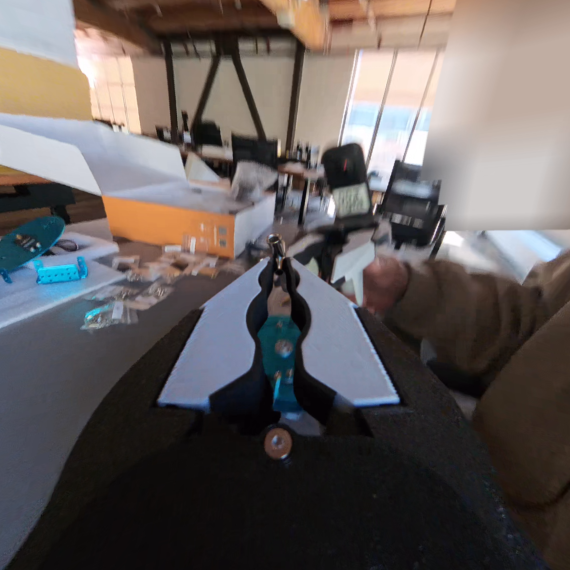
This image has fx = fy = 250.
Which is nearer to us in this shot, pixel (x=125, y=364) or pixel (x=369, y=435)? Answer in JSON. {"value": "pixel (x=369, y=435)"}
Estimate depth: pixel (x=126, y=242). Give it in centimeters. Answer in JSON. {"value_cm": 51.8}
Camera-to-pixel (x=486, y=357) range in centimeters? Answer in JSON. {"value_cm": 31.9}
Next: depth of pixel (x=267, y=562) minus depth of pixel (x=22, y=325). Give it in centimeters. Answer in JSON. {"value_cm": -24.5}
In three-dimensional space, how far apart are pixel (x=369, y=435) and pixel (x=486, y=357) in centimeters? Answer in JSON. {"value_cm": 35.5}
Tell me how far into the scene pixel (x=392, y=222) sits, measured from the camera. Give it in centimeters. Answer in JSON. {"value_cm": 218.9}
